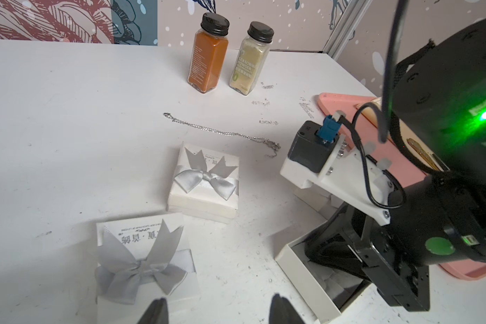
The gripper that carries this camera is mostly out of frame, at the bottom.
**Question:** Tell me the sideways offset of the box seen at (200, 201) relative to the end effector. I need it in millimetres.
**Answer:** Roughly 19 mm to the left.

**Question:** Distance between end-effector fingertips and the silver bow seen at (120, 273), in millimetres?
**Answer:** I'd put it at 110 mm.

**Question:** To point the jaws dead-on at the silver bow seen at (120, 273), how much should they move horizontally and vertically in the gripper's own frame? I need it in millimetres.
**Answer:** It's 73 mm to the left and 53 mm down.

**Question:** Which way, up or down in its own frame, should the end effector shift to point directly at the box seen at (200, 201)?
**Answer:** In the tool frame, the vertical direction toward the box seen at (200, 201) is down.

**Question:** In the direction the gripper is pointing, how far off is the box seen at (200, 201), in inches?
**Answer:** 5.6 in or so.

